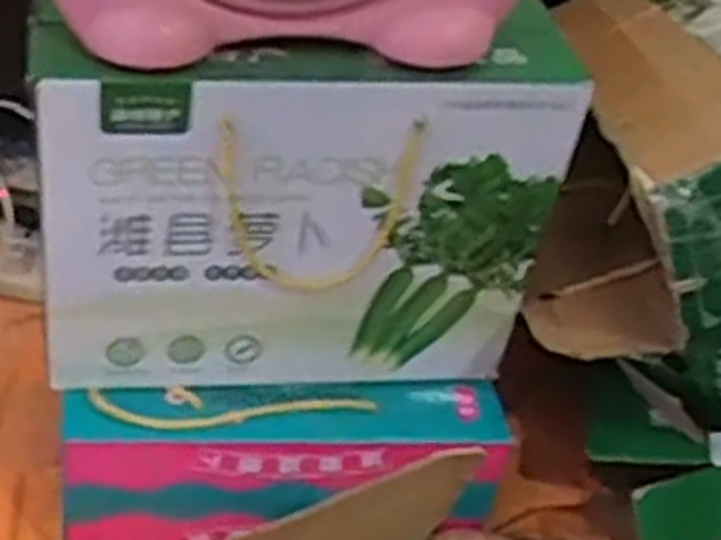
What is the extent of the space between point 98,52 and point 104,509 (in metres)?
0.347

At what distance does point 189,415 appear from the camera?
2.809 ft

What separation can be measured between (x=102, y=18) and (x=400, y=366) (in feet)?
1.185

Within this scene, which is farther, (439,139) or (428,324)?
(428,324)

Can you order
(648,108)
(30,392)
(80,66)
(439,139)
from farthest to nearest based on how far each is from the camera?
(30,392) → (648,108) → (439,139) → (80,66)

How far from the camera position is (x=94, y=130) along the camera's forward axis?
70.5 centimetres

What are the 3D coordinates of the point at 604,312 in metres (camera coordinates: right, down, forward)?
(0.180, 0.032, 0.886)

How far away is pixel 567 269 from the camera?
92.2cm

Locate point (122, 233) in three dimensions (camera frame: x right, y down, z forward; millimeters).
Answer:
(-158, -25, 763)

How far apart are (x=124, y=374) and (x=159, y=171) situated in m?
0.182

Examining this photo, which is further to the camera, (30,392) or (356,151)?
(30,392)

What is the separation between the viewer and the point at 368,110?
735mm

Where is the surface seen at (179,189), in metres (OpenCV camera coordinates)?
(-0.117, -0.052, 0.746)

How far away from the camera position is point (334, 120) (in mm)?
738

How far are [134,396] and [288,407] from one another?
117 mm

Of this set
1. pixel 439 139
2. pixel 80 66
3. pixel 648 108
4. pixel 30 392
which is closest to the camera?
pixel 80 66

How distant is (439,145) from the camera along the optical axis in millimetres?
783

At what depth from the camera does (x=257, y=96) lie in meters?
0.717

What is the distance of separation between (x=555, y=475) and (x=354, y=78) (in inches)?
18.17

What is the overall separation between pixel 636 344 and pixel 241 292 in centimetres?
28.1

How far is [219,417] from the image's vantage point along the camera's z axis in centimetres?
85.2

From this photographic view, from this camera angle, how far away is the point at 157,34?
2.321 ft

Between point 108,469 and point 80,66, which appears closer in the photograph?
point 80,66
